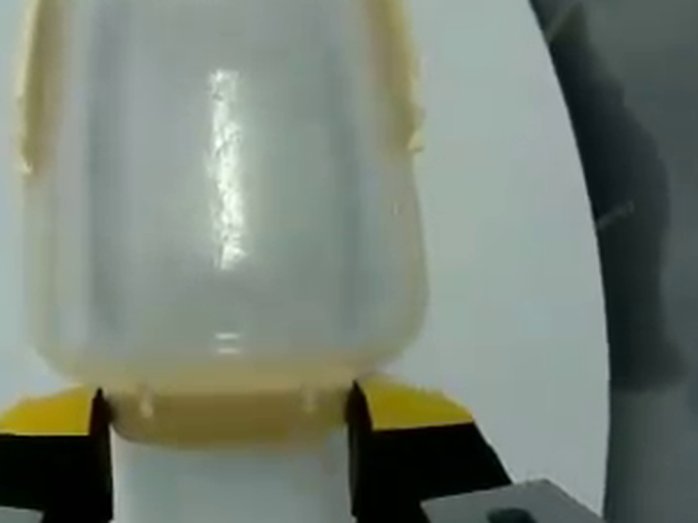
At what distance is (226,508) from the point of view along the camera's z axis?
0.607ft

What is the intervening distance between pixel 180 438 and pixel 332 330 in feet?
0.262

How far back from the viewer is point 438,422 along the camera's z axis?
9.6 cm

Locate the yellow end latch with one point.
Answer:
(226, 427)

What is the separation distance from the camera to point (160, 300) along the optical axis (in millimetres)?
172

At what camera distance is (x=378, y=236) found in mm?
194

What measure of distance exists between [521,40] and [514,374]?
0.555ft

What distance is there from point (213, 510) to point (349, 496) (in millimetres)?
57

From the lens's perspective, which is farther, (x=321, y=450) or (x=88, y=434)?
(x=321, y=450)

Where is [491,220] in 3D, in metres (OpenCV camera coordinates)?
(0.067, -0.017, 0.221)

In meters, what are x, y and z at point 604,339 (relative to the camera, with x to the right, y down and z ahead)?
(0.137, 0.047, 0.232)

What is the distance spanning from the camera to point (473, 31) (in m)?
0.230

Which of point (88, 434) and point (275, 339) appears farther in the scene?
point (275, 339)

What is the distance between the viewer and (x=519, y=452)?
21.7 cm

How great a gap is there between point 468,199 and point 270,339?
108 mm

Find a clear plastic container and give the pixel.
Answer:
[219,125]

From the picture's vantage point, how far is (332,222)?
7.35 inches

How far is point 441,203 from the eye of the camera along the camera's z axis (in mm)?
216

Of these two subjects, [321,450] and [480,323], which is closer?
[321,450]
